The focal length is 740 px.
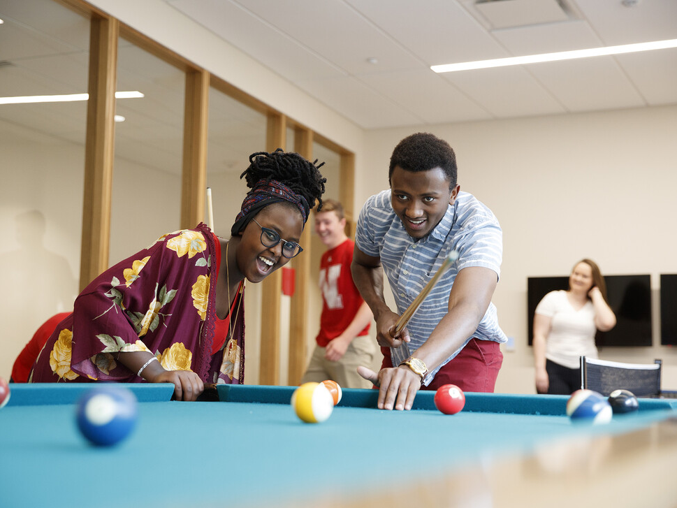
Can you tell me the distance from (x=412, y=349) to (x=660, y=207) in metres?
4.47

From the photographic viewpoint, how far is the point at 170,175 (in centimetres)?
490

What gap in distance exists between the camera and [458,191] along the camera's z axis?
2366 millimetres

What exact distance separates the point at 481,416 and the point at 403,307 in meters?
1.07

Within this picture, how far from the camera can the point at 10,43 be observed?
3647 millimetres

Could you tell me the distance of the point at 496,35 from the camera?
4852 millimetres

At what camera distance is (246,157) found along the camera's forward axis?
559cm

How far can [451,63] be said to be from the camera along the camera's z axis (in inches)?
212

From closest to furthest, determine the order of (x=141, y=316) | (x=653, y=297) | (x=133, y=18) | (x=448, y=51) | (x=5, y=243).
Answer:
(x=141, y=316) → (x=5, y=243) → (x=133, y=18) → (x=448, y=51) → (x=653, y=297)

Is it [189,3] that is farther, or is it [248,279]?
[189,3]

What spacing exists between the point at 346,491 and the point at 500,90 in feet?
18.7

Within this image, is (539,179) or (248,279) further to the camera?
(539,179)

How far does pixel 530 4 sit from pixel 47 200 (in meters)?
2.96

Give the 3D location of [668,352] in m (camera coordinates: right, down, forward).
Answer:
(2.66, 0.79, 5.99)

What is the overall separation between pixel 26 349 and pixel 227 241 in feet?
3.14

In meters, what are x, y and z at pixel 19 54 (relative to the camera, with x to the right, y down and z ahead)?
(-1.60, -1.00, 3.69)

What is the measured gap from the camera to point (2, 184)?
3584 millimetres

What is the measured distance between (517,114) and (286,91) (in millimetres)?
2144

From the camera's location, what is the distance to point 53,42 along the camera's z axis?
154 inches

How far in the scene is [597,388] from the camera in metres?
3.87

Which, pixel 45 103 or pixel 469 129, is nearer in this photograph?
pixel 45 103

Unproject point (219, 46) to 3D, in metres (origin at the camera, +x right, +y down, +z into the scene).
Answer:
(-0.82, -1.43, 5.09)

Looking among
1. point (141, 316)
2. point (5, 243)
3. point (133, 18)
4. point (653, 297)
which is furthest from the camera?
point (653, 297)
